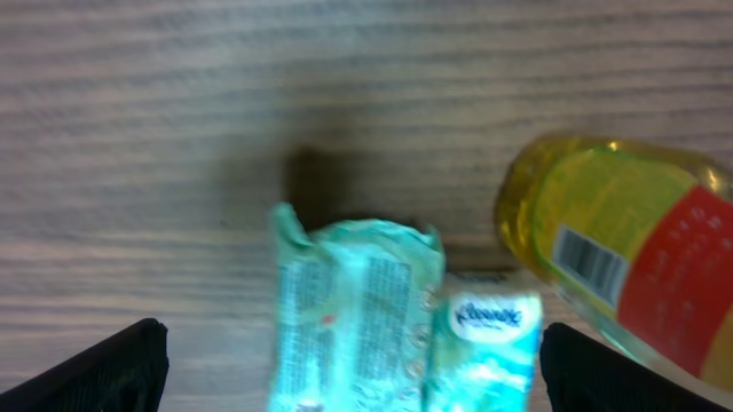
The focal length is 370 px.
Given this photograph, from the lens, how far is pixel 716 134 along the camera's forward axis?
179mm

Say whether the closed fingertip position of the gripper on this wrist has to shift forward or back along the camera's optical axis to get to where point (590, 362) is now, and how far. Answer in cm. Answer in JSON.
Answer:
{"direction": "back", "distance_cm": 1.9}

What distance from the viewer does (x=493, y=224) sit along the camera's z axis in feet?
0.586

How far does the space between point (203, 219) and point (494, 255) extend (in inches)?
5.42

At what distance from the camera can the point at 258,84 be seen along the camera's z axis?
0.482 ft

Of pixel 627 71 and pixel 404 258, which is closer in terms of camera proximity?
pixel 404 258

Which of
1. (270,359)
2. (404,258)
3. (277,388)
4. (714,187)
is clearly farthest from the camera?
(270,359)

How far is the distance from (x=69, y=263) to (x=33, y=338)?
0.140 ft

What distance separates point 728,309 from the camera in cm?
8.1

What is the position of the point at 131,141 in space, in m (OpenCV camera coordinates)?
(-0.093, -0.025, 0.148)

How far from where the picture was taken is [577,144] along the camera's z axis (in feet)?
0.507

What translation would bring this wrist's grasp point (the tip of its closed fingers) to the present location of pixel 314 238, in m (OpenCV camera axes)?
(-0.018, -0.022, 0.042)

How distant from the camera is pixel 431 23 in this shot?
14.8 cm

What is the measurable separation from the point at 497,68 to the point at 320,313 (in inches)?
4.96

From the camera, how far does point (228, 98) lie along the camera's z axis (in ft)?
0.483

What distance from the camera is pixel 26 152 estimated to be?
0.472 ft

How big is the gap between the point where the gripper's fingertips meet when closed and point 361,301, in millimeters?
56

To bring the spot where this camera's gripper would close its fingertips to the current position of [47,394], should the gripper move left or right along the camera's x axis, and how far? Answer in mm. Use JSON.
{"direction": "left", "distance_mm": 51}

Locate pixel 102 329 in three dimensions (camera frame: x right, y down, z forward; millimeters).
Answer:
(-121, 58, 171)

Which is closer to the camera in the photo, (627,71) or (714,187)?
(714,187)

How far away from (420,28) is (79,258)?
6.84 inches

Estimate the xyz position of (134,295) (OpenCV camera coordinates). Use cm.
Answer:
(-10.4, 4.2, 16.7)

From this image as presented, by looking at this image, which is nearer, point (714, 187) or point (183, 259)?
point (714, 187)

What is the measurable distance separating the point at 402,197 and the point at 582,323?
5.12 inches

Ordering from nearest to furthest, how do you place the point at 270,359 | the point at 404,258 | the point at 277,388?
the point at 404,258, the point at 277,388, the point at 270,359

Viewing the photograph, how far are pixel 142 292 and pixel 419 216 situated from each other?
0.131m

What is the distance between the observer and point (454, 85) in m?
0.156
